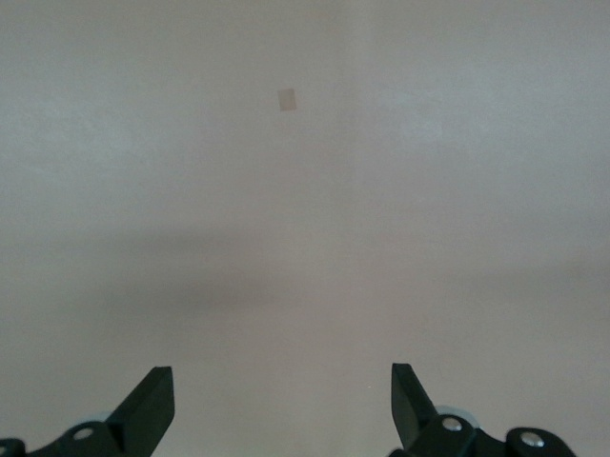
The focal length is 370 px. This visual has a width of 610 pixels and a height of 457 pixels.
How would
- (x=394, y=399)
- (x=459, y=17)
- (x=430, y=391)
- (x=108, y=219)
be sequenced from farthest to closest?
(x=430, y=391)
(x=108, y=219)
(x=459, y=17)
(x=394, y=399)

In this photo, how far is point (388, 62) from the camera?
0.520 m

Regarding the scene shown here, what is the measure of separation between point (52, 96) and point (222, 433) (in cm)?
59.6

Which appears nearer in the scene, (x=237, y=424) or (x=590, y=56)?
(x=590, y=56)

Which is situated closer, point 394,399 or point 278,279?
point 394,399

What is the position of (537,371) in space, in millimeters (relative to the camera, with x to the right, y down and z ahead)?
(376, 228, 600)

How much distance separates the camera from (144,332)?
1.958 ft

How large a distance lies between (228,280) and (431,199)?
33.5 centimetres

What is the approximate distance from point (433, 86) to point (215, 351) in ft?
1.728

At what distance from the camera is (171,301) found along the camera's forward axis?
0.587m

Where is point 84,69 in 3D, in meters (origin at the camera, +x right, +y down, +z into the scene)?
(-0.322, -0.235, 0.527)

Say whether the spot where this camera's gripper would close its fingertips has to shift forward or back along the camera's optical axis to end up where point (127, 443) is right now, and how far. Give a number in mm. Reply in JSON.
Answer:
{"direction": "back", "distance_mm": 50}

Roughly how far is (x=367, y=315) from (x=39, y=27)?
0.637m

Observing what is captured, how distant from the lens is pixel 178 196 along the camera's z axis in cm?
55.9

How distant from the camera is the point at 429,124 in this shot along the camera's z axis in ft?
1.754

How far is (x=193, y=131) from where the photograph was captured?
541 mm

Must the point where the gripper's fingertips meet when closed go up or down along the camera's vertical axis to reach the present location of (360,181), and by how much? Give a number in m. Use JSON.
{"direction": "up", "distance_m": 0.139}

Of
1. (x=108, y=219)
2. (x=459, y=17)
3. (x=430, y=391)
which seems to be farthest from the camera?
(x=430, y=391)

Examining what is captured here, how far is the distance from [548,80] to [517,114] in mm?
62

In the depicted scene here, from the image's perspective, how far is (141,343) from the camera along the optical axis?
1.969 ft

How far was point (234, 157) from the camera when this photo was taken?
21.54 inches

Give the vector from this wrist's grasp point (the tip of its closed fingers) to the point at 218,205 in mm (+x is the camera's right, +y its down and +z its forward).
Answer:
(-125, -104, 396)

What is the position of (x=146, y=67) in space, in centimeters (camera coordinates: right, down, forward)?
(-23.2, -23.8, 52.5)

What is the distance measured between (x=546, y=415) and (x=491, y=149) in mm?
456

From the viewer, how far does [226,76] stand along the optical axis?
1.728 ft

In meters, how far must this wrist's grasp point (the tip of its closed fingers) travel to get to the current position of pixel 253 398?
0.506
